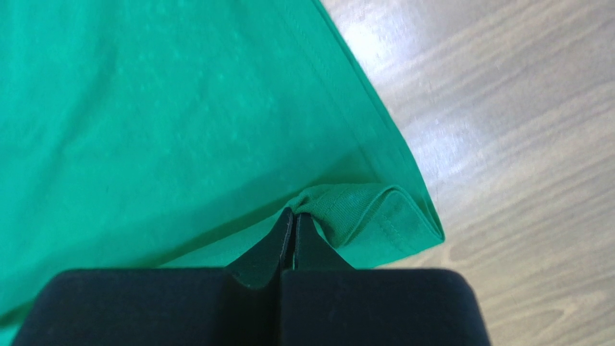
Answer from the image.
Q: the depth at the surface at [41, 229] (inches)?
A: The surface at [41, 229] is at a depth of 8.7 inches.
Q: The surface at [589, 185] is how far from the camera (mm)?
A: From the lens, the surface at [589, 185] is about 194 millimeters away.
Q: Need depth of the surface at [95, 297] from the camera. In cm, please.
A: The surface at [95, 297] appears at a camera distance of 3.3 centimeters.
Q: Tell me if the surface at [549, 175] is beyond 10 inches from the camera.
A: No
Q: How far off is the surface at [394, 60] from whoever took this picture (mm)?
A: The z-distance from the camera to the surface at [394, 60] is 182 millimeters.
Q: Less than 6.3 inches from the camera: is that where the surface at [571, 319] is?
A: No
